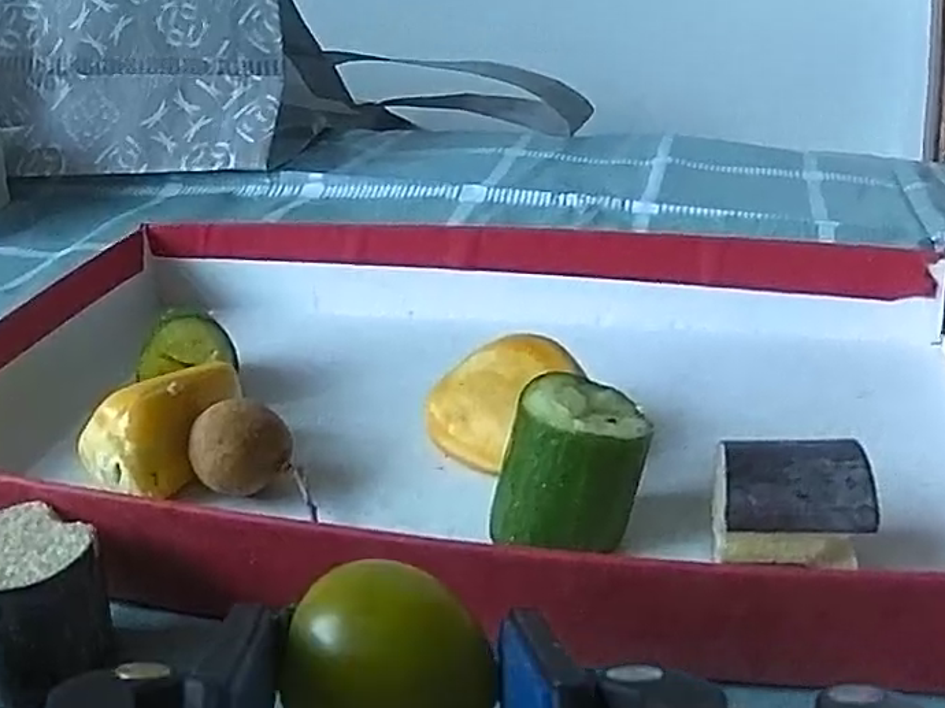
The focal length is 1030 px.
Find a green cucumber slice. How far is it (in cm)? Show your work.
Location: (186, 343)
Edge pixels: (141, 348), (228, 337)
Size in pixels = √((228 − 141)² + (348 − 337)²) = 88 px
Real size ≈ 2.7 cm
Depth = focal length × real size / size in pixels = 1030 × 2.7 / 88 = 31.6 cm
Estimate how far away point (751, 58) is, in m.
0.739
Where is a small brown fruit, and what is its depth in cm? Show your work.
Location: (237, 445)
Edge pixels: (190, 464), (289, 431)
Size in pixels = √((289 − 190)² + (464 − 431)²) = 104 px
Real size ≈ 2.7 cm
Depth = focal length × real size / size in pixels = 1030 × 2.7 / 104 = 26.7 cm
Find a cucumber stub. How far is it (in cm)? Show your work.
Location: (571, 466)
Edge pixels: (504, 449), (639, 483)
Size in pixels = √((639 − 504)² + (483 − 449)²) = 139 px
Real size ≈ 3.3 cm
Depth = focal length × real size / size in pixels = 1030 × 3.3 / 139 = 24.5 cm
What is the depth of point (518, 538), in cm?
24.3
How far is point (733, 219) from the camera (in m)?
0.476
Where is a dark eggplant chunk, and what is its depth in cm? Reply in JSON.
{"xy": [21, 605], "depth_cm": 19.1}
